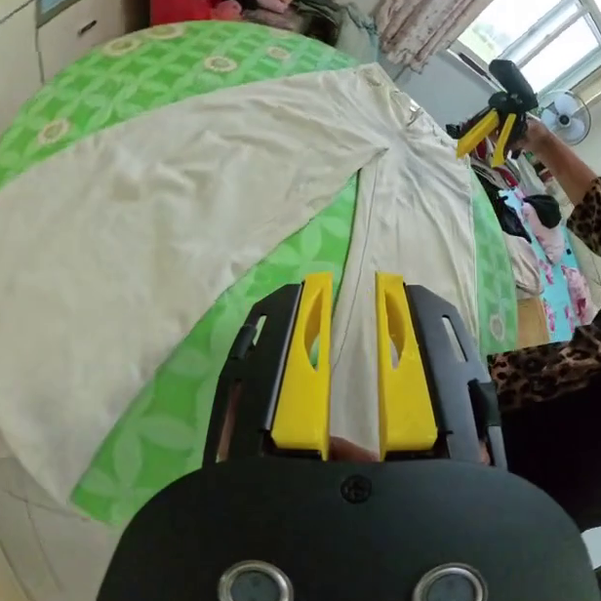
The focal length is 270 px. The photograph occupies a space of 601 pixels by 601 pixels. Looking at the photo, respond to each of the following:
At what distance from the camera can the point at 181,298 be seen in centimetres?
29.4

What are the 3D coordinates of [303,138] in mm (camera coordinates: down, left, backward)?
(-291, 2, -441)

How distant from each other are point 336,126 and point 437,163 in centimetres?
30.4

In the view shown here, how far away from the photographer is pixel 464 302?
17.75 inches

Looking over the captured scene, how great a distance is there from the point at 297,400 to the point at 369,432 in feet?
0.958

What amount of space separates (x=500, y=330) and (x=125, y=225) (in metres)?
0.677

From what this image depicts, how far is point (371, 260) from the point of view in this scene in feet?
1.308

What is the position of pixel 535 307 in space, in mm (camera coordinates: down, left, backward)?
(66, -1295, -1163)

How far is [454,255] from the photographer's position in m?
0.482

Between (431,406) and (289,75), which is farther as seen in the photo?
(289,75)

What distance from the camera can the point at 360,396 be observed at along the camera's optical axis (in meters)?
0.327

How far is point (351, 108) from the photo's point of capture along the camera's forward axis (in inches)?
20.78

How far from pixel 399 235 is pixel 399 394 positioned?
418mm

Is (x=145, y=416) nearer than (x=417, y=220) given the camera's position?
Yes

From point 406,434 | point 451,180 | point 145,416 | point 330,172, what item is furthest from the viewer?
point 451,180

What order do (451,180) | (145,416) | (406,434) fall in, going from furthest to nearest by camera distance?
(451,180), (145,416), (406,434)

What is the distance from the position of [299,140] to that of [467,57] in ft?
8.808

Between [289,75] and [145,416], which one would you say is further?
[289,75]

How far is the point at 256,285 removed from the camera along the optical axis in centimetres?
33.1

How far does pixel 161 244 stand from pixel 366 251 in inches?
11.20

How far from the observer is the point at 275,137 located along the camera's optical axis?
42.2 centimetres

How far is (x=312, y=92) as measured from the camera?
1.680 feet

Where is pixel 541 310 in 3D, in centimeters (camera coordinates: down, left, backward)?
(8.6, -136.1, -116.6)
